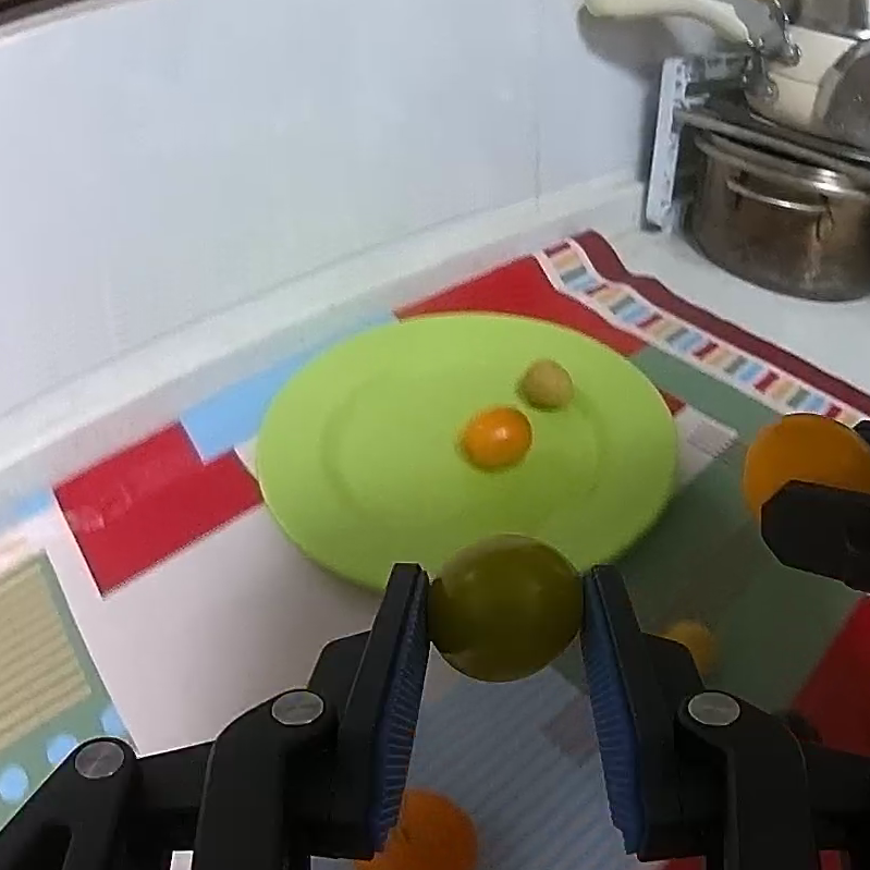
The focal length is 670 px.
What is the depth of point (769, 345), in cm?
45.3
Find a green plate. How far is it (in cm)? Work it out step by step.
Position in the image: (369, 482)
Opposite edges: (256, 465), (673, 427)
Size in pixels = sqrt((673 - 256)^2 + (465 - 427)^2) = 419 px
True size ≈ 21.9 cm
Depth = focal length * true size / size in pixels = 670 * 21.9 / 419 = 35.0 cm
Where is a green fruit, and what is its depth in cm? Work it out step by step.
Position in the image: (509, 600)
Opposite edges: (428, 608), (581, 608)
Size in pixels = 581 - 428 = 153 px
True size ≈ 2.7 cm
Depth = focal length * true size / size in pixels = 670 * 2.7 / 153 = 11.8 cm
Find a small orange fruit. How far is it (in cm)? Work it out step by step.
Position in the image: (497, 438)
Opposite edges: (464, 454), (529, 421)
Size in pixels = sqrt((529 - 464)^2 + (454 - 421)^2) = 73 px
True size ≈ 3.6 cm
Depth = focal length * true size / size in pixels = 670 * 3.6 / 73 = 33.0 cm
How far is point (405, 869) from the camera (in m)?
0.169
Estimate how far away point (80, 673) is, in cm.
24.0
